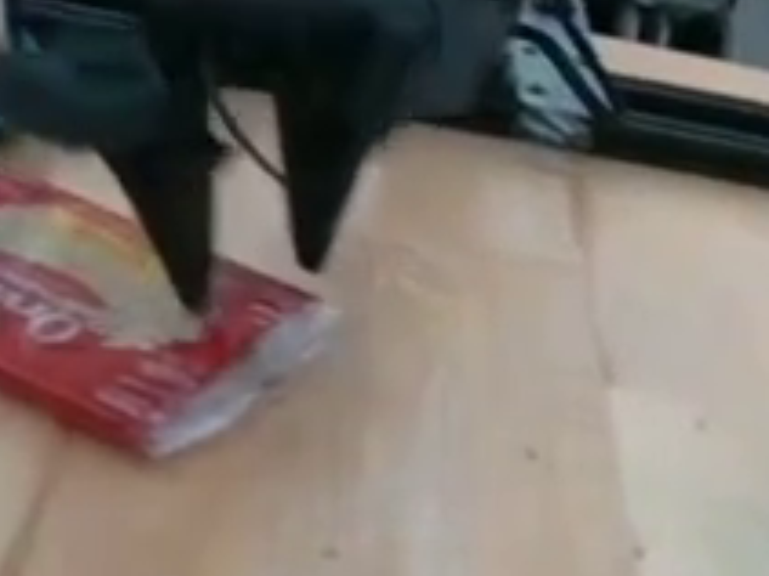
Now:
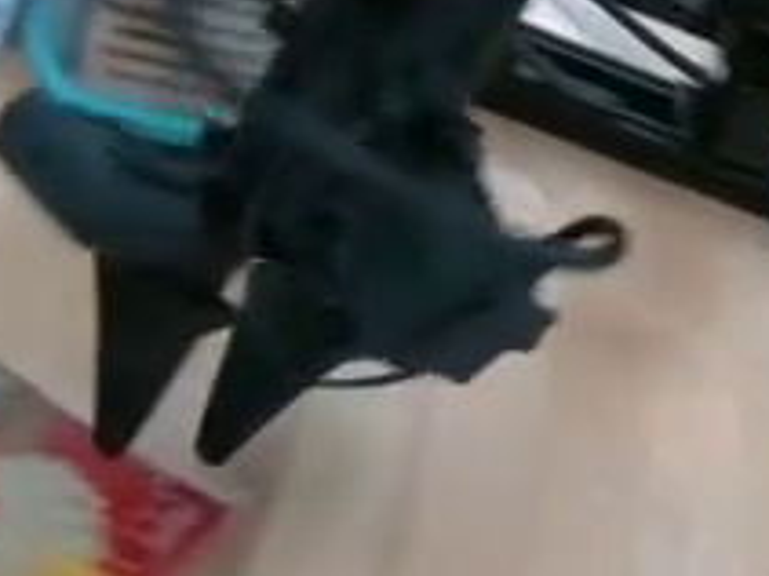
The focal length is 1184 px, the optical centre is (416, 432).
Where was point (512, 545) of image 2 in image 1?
[200, 457]
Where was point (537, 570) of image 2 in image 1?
[231, 478]
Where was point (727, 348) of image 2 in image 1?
[465, 252]
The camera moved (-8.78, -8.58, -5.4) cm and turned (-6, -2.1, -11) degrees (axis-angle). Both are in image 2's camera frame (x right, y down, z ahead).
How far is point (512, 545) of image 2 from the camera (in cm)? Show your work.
Same point in image 1: (200, 457)
Lens distortion: small
Corrected for the turn = (200, 457) rotated by (6, 2.1, 11) degrees = (254, 296)
Disparity in x = 254 - 512 = -258 px
Pixels from centre = 254 - 416 = -162 px
Depth = (focal length * move right - pixels from centre * move ahead) / disparity = (1184 * (-8.78) - (-162) * (-5.4)) / (-258) = (-10395.52 - 874.8) / (-258) = -11270.32 / (-258) = 43.7 cm
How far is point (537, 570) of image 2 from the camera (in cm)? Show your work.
Same point in image 1: (231, 478)
Lens distortion: small
Corrected for the turn = (231, 478) rotated by (6, 2.1, 11) degrees = (281, 323)
Disparity in x = 281 - 537 = -256 px
Pixels from centre = 281 - 416 = -135 px
Depth = (focal length * move right - pixels from centre * move ahead) / disparity = (1184 * (-8.78) - (-135) * (-5.4)) / (-256) = (-10395.52 - 729) / (-256) = -11124.52 / (-256) = 43.5 cm
